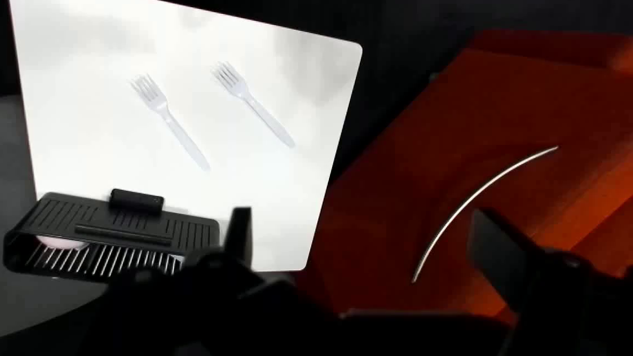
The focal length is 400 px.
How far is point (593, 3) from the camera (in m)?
1.382
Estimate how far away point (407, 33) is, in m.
1.318
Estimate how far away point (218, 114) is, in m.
0.586
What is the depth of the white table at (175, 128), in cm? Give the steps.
Real size ≈ 44.4 cm
Endpoints: (22, 95), (333, 162)
Size in pixels = √((333 - 22)² + (162 - 95)²) = 318 px
Depth = focal length · real size / size in pixels = 400 · 44.4 / 318 = 55.8 cm
